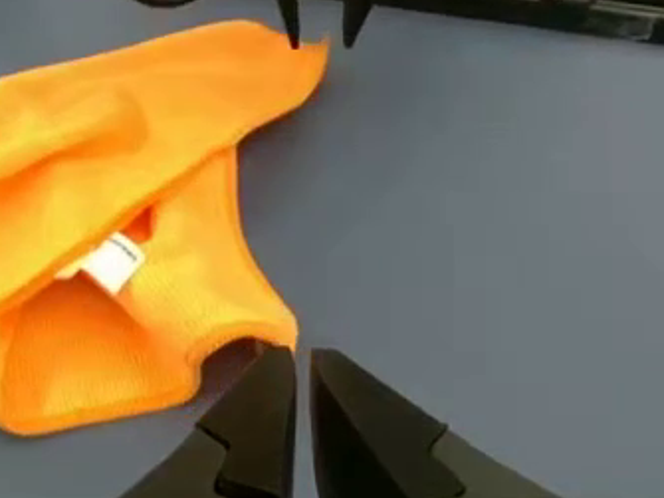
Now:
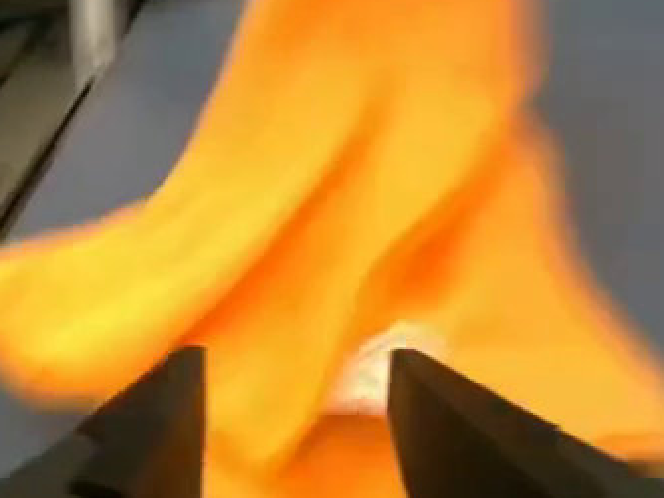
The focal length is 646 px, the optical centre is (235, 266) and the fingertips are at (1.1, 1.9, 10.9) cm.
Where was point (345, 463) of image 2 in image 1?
[53, 339]
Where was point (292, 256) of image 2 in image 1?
[36, 183]
